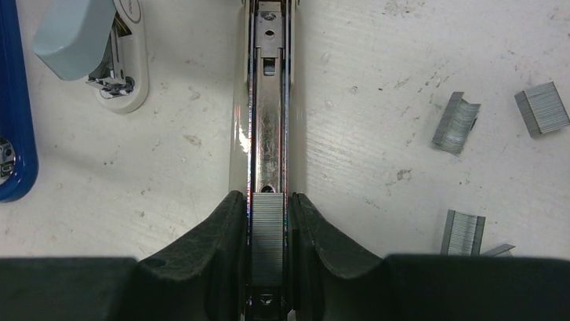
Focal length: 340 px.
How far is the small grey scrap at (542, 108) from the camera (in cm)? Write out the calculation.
Physical size ≈ 2.0 cm
Edges: (534, 87), (551, 131)
Apparent size = √((551 - 534)² + (131 - 87)²) = 47 px
Distance = focal length × physical size / apparent size = 340 × 2.0 / 47 = 14.5 cm
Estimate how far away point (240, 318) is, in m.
0.126
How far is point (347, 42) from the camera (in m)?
0.166
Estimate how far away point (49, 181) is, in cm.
18.4
